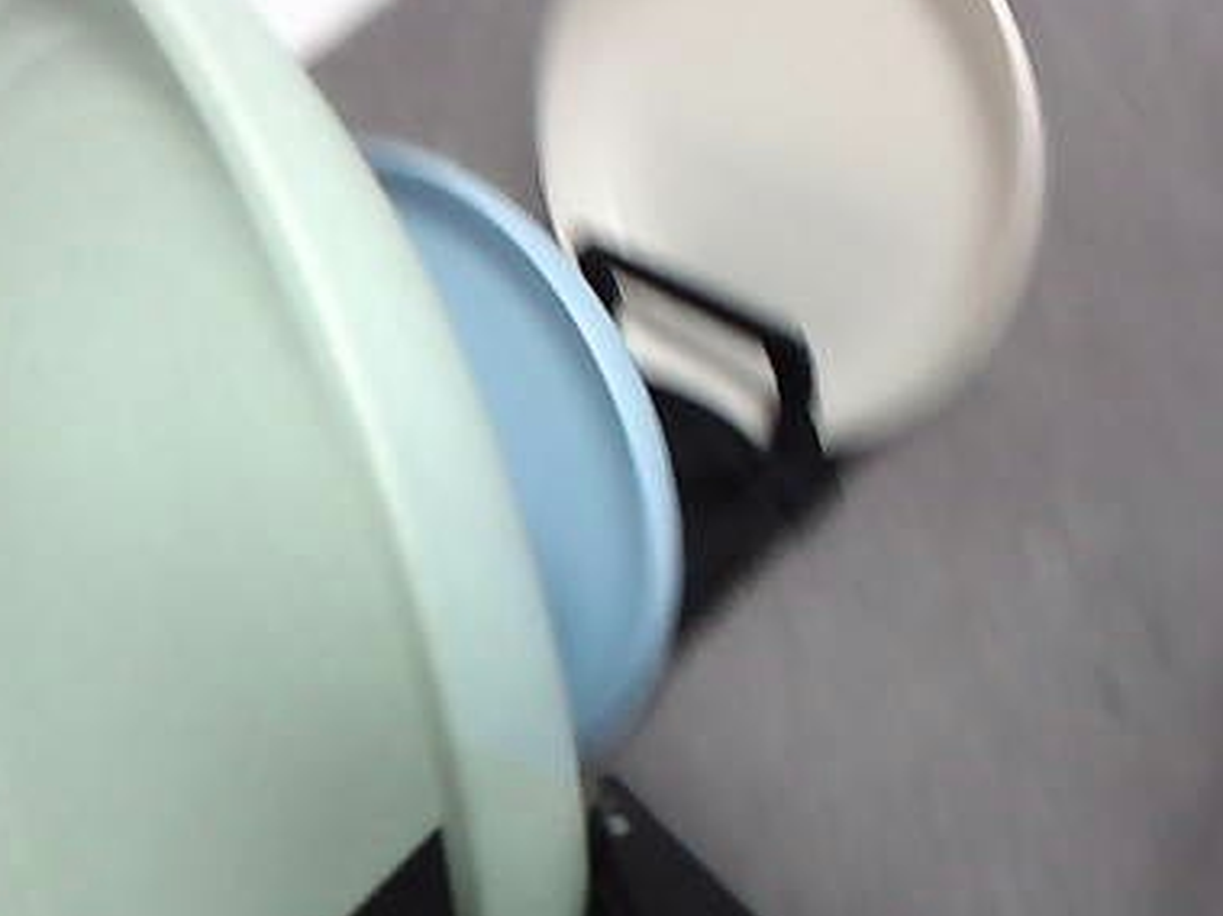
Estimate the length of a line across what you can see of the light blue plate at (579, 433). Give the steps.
True size ≈ 14.9 cm
Edges: (471, 174), (654, 684)
Apparent size = √((654 - 471)² + (684 - 174)²) = 542 px
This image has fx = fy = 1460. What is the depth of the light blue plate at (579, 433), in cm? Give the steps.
Depth = focal length × true size / apparent size = 1460 × 14.9 / 542 = 40.1 cm
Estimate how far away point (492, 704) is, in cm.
9.7
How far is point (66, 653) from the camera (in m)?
0.195
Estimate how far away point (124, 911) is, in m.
0.197
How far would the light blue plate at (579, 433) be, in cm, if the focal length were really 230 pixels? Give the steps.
Depth = focal length × true size / apparent size = 230 × 14.9 / 542 = 6.3 cm
